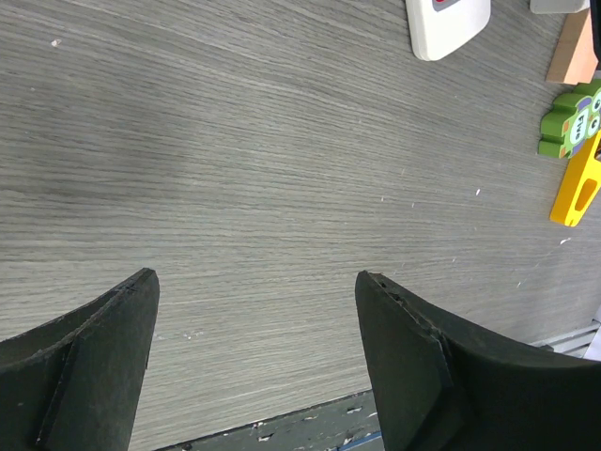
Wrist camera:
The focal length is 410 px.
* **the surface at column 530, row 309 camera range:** 53 centimeters
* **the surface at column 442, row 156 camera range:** 30 centimeters
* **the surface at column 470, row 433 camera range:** 7 centimeters
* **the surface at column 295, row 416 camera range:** 31 centimeters
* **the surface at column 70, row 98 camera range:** 15 centimeters
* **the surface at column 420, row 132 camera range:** 27 centimeters
